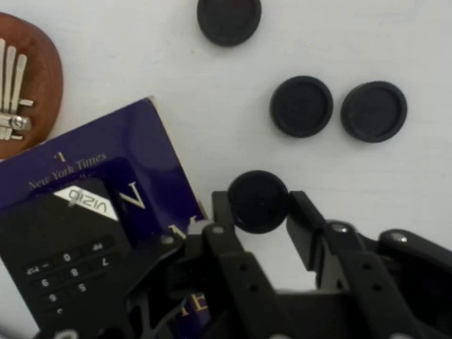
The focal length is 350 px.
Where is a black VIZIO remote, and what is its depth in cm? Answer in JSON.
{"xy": [59, 238], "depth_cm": 14.1}
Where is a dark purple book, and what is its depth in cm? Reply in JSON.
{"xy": [115, 149], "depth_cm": 15.9}
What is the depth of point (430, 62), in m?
0.17
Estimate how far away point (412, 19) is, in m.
0.17
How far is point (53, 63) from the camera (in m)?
0.17
